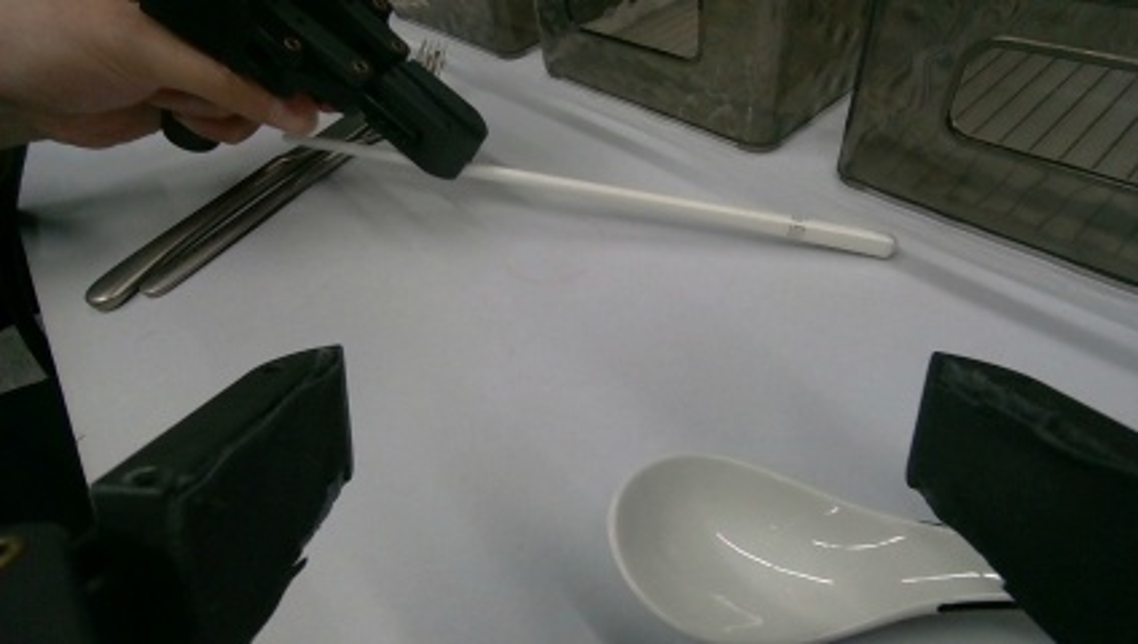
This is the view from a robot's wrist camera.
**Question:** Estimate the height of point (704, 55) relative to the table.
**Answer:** 3.5 cm

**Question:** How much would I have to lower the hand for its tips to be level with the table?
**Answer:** 5.7 cm

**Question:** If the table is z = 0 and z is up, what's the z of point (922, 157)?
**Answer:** 2.0 cm

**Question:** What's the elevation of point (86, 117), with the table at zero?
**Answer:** 6.1 cm

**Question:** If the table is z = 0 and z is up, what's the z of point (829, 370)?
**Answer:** 0.0 cm

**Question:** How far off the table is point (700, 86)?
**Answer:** 2.1 cm

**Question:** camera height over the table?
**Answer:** 14.5 cm

